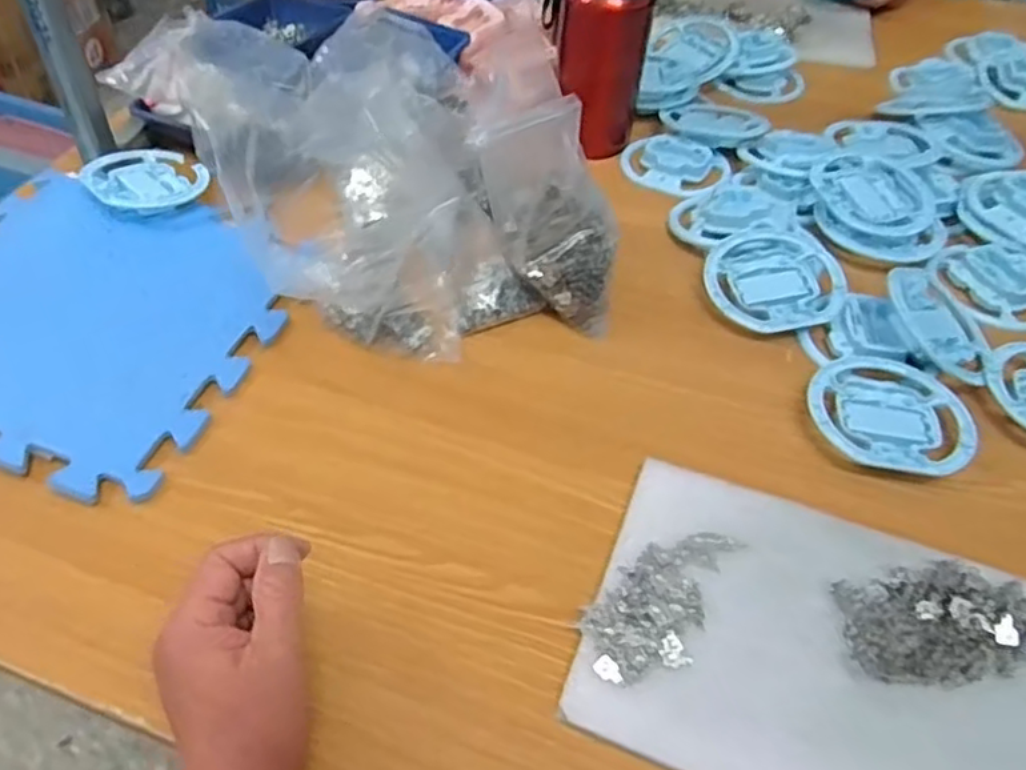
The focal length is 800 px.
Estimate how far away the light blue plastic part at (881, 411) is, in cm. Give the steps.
Edge pixels: (806, 401), (978, 435)
Real size ≈ 12.2 cm
Apparent size = √((978 - 806)² + (435 - 401)²) = 175 px
Depth = focal length × real size / apparent size = 800 × 12.2 / 175 = 55.8 cm
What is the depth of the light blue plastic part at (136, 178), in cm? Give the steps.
Edge pixels: (81, 183), (210, 175)
Real size ≈ 11.3 cm
Apparent size = √((210 - 81)² + (183 - 175)²) = 129 px
Depth = focal length × real size / apparent size = 800 × 11.3 / 129 = 70.1 cm
